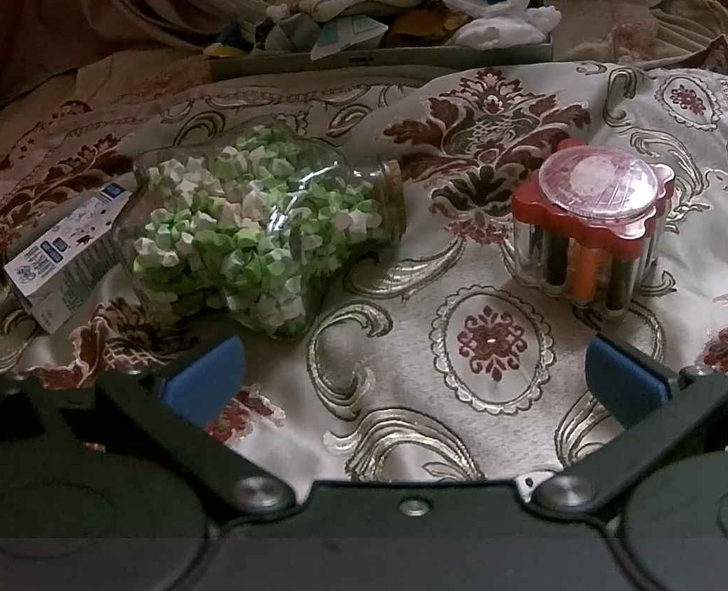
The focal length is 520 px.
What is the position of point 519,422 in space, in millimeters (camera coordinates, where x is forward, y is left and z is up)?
(265, -80, -68)

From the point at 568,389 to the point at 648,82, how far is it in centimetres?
36.1

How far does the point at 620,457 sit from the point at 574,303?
25.5 cm

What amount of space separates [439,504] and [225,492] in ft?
0.09

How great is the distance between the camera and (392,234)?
35.1cm

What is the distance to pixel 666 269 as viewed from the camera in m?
0.30

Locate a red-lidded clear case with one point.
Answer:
[590, 218]

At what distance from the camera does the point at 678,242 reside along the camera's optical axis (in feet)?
1.01

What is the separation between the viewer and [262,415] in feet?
0.96

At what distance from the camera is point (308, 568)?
0.05 meters

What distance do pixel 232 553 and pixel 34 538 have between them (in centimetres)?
2.8

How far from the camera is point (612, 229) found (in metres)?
0.27

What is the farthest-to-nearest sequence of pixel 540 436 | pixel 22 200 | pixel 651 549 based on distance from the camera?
pixel 22 200
pixel 540 436
pixel 651 549

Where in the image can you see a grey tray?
(382,54)

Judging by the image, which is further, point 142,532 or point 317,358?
point 317,358

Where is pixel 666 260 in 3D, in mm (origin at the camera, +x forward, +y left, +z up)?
(300, -194, 21)

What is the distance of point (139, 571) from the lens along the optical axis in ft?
0.17

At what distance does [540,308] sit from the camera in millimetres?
308
